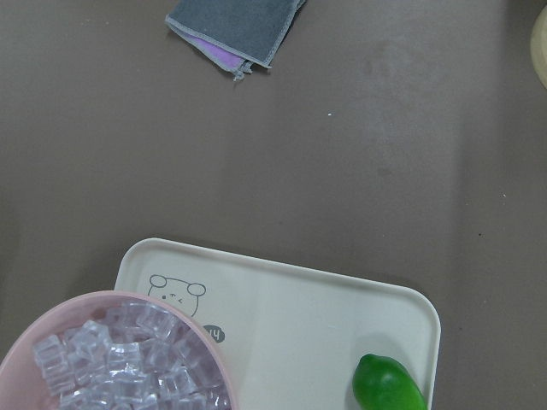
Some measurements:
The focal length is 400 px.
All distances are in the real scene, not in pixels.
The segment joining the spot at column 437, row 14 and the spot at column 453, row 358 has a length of 340 millimeters.
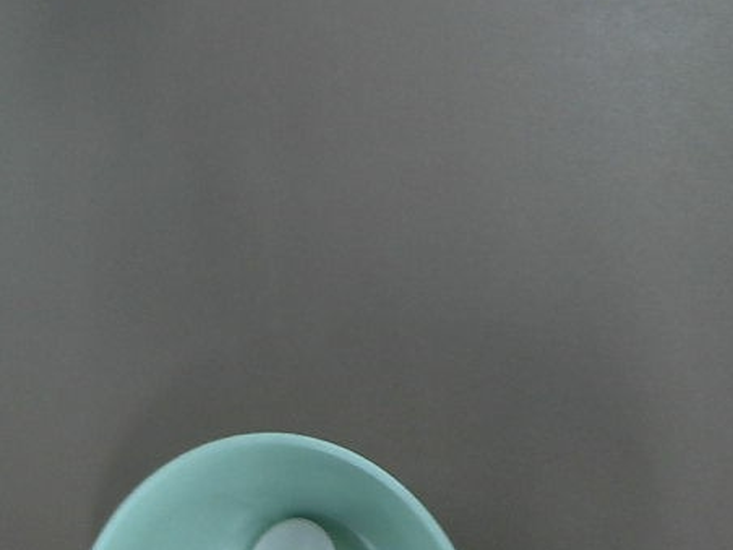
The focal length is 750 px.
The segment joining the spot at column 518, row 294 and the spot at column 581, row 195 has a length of 48 millimeters.
